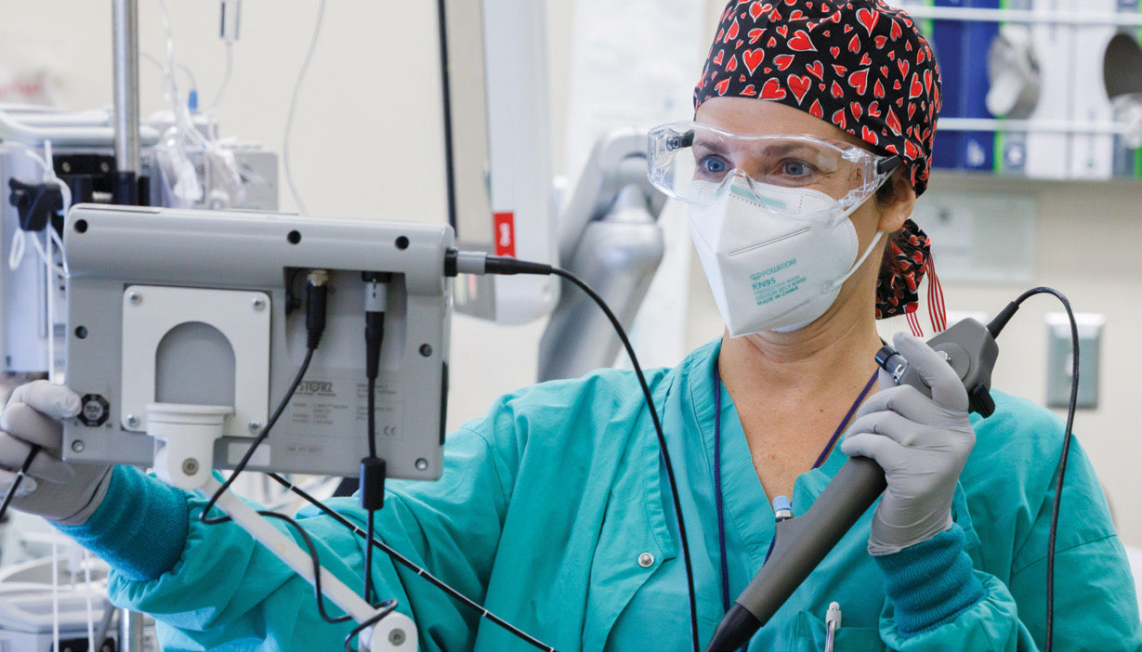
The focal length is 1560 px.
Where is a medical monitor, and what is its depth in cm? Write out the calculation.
Position in the image: (253, 338)
Edge pixels: (68, 321), (444, 355)
Apparent size = √((444 − 68)² + (355 − 321)²) = 378 px
Actual size ≈ 22.6 cm
Distance = focal length × actual size / apparent size = 1560 × 22.6 / 378 = 93.3 cm
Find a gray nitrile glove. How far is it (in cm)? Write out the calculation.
Position in the image: (913, 448)
Edge pixels: (902, 548), (923, 343)
Apparent size = √((923 − 902)² + (548 − 343)²) = 206 px
Actual size ≈ 13.3 cm
Distance = focal length × actual size / apparent size = 1560 × 13.3 / 206 = 100.7 cm
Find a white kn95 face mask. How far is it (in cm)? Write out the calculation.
Position in the image: (773, 253)
Edge pixels: (693, 239), (858, 268)
Apparent size = √((858 − 693)² + (268 − 239)²) = 168 px
Actual size ≈ 12.4 cm
Distance = focal length × actual size / apparent size = 1560 × 12.4 / 168 = 115.1 cm
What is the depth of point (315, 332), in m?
0.924
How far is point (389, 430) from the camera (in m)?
0.940
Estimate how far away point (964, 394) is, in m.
1.002
